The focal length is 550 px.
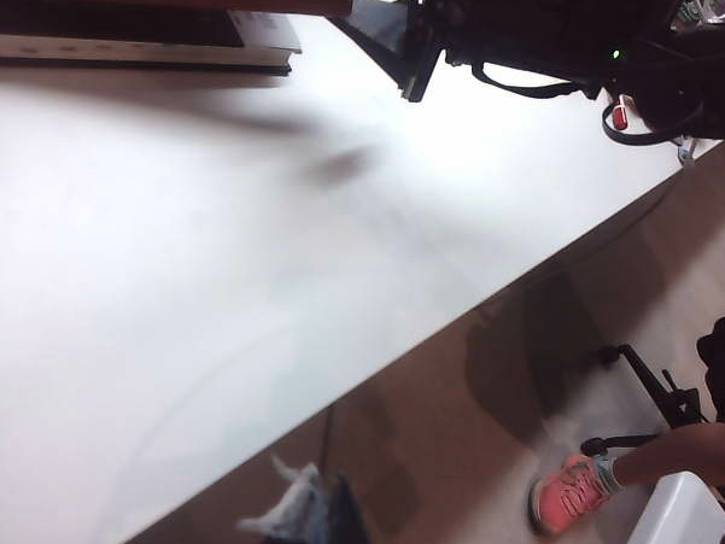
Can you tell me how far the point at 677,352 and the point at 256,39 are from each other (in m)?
2.165

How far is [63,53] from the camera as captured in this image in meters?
0.303

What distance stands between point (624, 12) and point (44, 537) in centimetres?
38.5

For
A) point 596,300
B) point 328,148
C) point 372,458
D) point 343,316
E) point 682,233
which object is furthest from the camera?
point 682,233

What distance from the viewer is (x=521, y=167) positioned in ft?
1.852

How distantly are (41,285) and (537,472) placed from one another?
1.371 m

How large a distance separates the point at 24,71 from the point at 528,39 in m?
0.284

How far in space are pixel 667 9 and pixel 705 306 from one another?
2503mm

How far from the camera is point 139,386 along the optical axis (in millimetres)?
256

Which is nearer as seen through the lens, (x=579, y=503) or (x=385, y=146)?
(x=385, y=146)

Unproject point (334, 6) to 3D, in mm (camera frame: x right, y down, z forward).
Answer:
(-17, -164, 342)

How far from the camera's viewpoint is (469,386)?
1385mm

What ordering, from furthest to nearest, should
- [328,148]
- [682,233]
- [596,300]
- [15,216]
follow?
[682,233]
[596,300]
[328,148]
[15,216]

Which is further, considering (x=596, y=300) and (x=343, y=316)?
(x=596, y=300)

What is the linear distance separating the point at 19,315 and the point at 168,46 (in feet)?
0.601

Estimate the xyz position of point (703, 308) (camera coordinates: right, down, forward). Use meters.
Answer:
(1.500, 0.159, 2.379)

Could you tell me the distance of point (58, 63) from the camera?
0.308 m

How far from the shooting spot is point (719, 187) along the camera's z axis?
10.482 feet

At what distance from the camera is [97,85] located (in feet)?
1.036

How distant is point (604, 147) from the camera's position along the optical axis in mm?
723

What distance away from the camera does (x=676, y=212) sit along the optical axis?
267.5 cm

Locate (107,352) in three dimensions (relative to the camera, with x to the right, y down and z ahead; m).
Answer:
(-0.116, 0.037, 0.255)

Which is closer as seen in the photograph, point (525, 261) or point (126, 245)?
point (126, 245)
